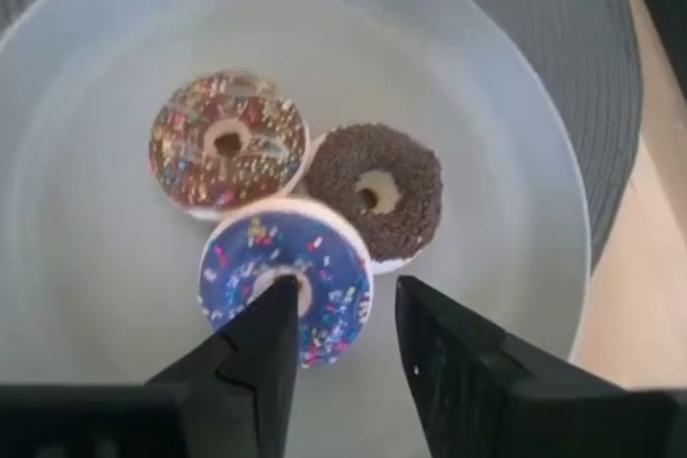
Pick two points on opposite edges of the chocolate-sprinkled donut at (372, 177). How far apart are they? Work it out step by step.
Actual size ≈ 4.6 cm
Edges: (334, 130), (429, 241)
Size in pixels = √((429 − 334)² + (241 − 130)²) = 146 px
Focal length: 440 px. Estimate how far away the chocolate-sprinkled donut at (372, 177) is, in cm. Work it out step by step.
Depth = focal length × actual size ÷ size in pixels = 440 × 4.6 ÷ 146 = 13.9 cm
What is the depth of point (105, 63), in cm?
14.7
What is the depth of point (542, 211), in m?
0.156
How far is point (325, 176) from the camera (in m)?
0.131
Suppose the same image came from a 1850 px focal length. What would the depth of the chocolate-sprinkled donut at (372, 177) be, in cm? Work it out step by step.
Depth = focal length × actual size ÷ size in pixels = 1850 × 4.6 ÷ 146 = 58.3 cm
